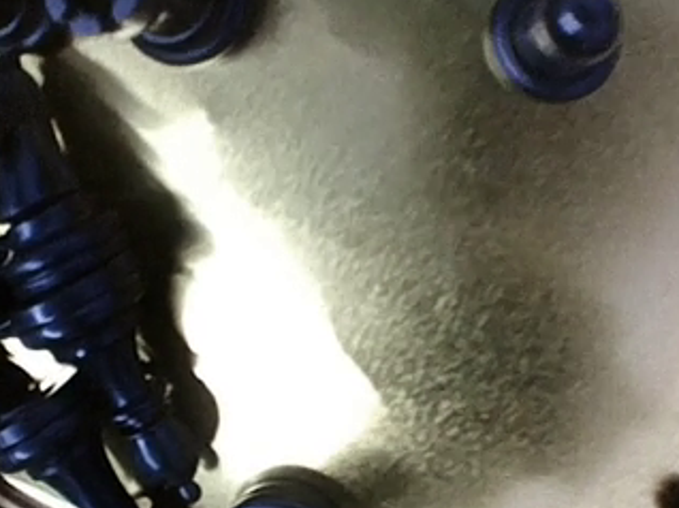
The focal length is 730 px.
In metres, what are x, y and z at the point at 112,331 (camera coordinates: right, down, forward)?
(-0.029, 0.009, 0.089)

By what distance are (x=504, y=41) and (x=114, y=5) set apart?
44 millimetres

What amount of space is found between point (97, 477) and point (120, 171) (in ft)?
0.140

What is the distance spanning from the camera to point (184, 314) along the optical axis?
0.332 ft

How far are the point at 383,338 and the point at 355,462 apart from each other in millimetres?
20

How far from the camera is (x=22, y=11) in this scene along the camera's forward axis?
0.087 m

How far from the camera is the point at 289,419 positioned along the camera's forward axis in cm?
10.3

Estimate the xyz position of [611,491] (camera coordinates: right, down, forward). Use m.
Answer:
(0.041, 0.034, 0.099)

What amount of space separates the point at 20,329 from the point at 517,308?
0.064 meters

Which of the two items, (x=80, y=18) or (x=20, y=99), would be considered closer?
(x=80, y=18)

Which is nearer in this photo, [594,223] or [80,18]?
[80,18]

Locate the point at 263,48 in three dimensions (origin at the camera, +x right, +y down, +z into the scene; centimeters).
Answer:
(-1.0, -2.7, 9.1)

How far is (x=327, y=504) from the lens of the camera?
102 millimetres

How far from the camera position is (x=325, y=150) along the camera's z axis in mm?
94

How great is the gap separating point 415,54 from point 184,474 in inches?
2.51

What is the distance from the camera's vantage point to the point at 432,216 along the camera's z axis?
0.308ft

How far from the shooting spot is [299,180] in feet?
0.311

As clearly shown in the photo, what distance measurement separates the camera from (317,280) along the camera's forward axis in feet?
0.320

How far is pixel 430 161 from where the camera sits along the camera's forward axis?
3.63 inches

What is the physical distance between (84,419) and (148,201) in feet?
0.101
